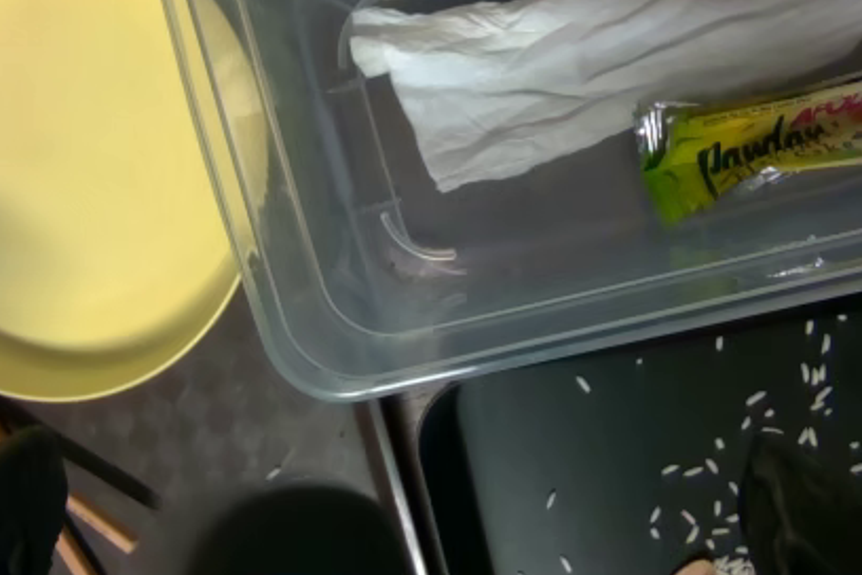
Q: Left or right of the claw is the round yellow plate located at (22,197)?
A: left
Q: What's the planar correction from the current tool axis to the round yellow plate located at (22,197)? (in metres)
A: left 0.154m / down 0.029m
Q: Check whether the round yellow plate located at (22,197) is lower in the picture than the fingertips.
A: no
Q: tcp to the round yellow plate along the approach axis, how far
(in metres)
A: approx. 0.189m
